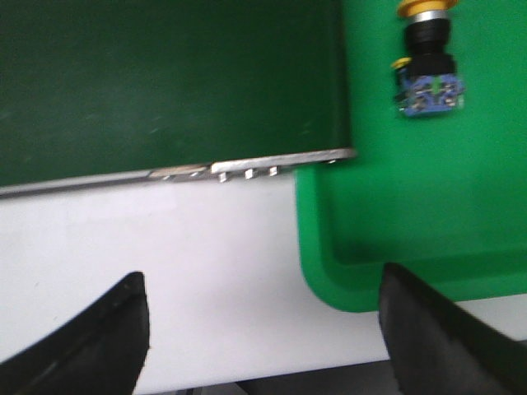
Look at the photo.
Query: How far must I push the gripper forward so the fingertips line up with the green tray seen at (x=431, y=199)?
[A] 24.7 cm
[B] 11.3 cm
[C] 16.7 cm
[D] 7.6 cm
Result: C
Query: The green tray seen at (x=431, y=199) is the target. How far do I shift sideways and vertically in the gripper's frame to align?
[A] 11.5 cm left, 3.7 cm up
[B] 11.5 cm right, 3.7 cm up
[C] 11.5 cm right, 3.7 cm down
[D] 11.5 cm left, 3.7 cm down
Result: C
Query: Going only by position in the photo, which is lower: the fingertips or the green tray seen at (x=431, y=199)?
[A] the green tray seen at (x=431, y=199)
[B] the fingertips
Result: B
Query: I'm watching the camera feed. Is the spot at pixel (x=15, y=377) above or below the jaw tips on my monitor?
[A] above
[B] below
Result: B
